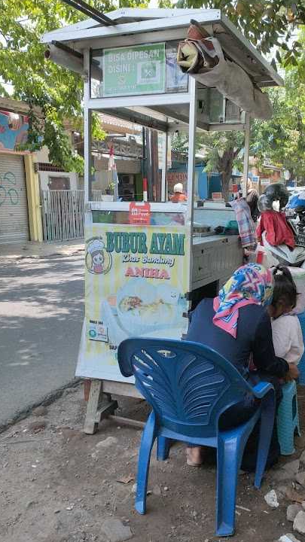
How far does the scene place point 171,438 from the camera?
271cm

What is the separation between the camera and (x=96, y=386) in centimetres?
360

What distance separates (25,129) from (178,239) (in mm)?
13424

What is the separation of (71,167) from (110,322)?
30.2ft

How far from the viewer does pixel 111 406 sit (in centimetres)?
373

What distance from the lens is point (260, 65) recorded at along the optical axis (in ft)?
13.2

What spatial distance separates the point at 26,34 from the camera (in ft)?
34.2

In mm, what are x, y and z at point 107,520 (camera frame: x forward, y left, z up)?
(2632, 234, -1296)

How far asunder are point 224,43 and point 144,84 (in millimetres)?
640

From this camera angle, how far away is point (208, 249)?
3.75 m

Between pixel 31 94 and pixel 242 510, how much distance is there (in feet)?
34.4

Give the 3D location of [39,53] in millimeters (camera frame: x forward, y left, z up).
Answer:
(10493, 2316, 4458)

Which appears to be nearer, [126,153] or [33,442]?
[33,442]

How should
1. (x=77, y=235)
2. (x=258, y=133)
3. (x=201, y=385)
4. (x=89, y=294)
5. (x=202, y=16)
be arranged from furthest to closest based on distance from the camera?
(x=258, y=133) > (x=77, y=235) > (x=89, y=294) > (x=202, y=16) > (x=201, y=385)

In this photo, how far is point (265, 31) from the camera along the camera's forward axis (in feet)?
19.4

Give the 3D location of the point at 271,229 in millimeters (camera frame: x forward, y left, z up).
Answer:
(6573, -1550, 534)

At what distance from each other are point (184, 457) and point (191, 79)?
7.91ft

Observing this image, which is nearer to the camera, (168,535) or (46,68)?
(168,535)

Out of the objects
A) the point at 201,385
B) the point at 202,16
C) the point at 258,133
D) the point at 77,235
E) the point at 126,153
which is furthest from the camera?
the point at 258,133

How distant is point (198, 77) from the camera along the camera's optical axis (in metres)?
3.15

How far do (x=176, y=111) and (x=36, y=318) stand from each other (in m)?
3.39

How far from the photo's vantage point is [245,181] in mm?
5191

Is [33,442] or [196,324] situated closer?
[196,324]
